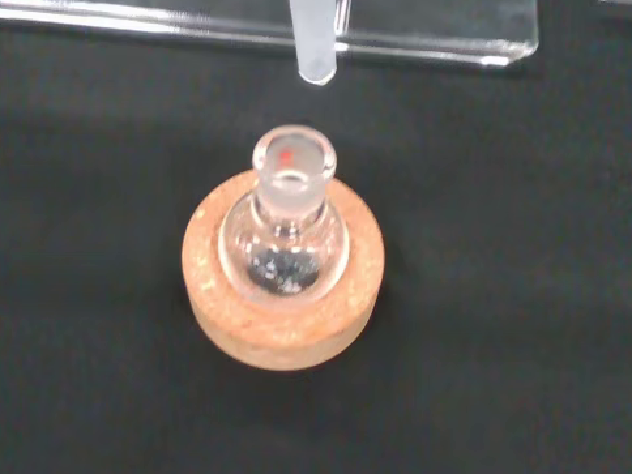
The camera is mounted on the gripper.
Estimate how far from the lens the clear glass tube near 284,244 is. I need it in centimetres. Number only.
28.6
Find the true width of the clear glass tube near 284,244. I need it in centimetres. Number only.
4.4
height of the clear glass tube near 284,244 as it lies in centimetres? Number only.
8.4
